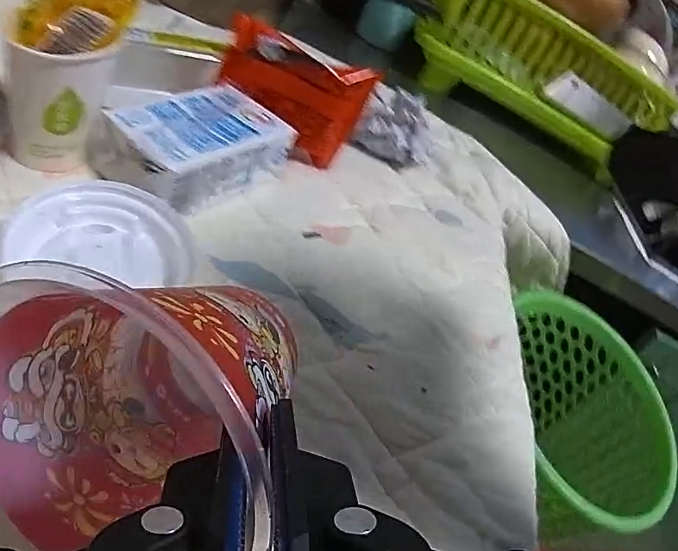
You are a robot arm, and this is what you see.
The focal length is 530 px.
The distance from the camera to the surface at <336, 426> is 242 millimetres.
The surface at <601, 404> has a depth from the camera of 574 millimetres.
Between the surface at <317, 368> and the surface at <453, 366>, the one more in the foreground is the surface at <317, 368>.
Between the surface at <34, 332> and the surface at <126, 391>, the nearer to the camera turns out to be the surface at <34, 332>.
